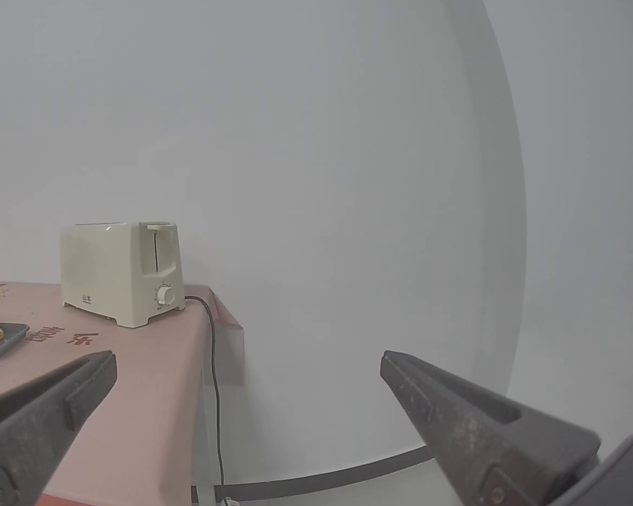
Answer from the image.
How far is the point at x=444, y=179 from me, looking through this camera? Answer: The point at x=444, y=179 appears at a camera distance of 0.872 meters.
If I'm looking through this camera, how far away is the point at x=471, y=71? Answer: The camera sees the point at x=471, y=71 at a depth of 0.886 meters.
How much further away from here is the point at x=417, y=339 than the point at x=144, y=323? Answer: Behind the point at x=144, y=323, at a greater camera distance, sits the point at x=417, y=339, by 0.522 meters.
